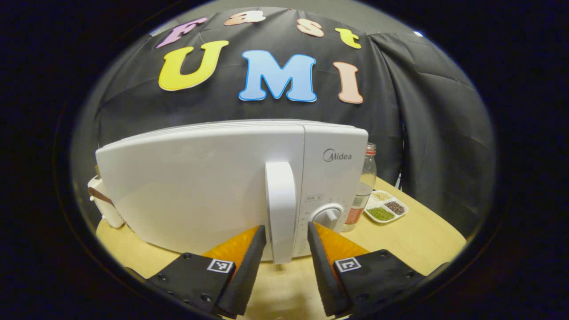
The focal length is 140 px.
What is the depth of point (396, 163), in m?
0.701
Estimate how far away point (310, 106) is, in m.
0.639
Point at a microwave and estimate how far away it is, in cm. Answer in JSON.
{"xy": [200, 186], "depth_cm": 12.0}
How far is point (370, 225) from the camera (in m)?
0.293
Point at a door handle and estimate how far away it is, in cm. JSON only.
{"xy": [281, 209], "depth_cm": 10.4}
